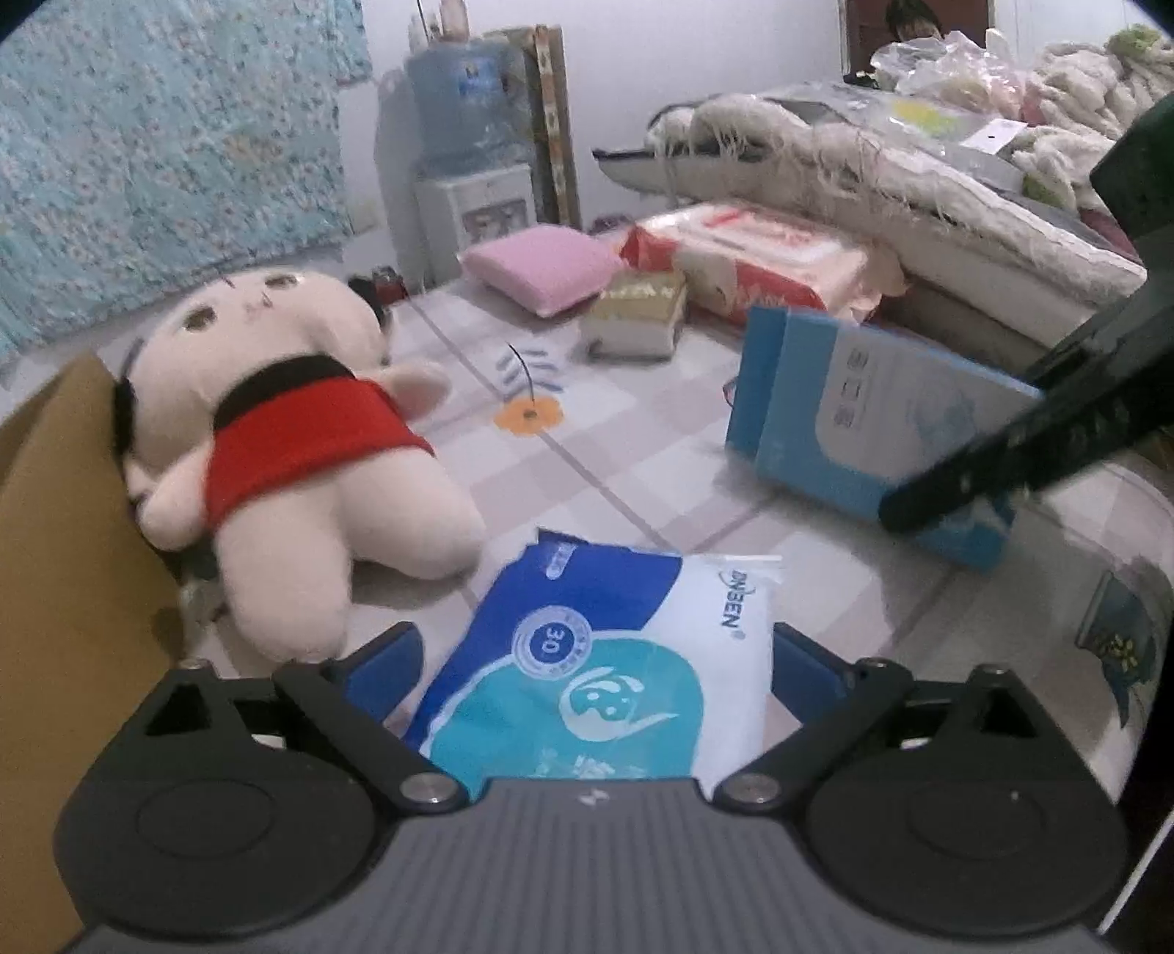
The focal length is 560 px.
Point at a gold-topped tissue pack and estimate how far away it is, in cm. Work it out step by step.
Pixel: (638, 312)
Edges: (583, 314), (683, 317)
Apparent size = sqrt((683 - 583)^2 + (317 - 314)^2) = 100 px
Actual size ≈ 5.8 cm
Depth = focal length * actual size / apparent size = 560 * 5.8 / 100 = 32.5 cm
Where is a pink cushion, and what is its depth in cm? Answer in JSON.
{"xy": [543, 263], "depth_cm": 36.3}
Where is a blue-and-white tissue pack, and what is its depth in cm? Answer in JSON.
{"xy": [588, 661], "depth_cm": 12.6}
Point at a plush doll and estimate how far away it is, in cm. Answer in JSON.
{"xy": [294, 441], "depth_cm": 18.6}
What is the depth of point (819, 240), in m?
0.328
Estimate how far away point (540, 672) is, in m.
0.127
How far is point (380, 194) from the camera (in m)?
1.345
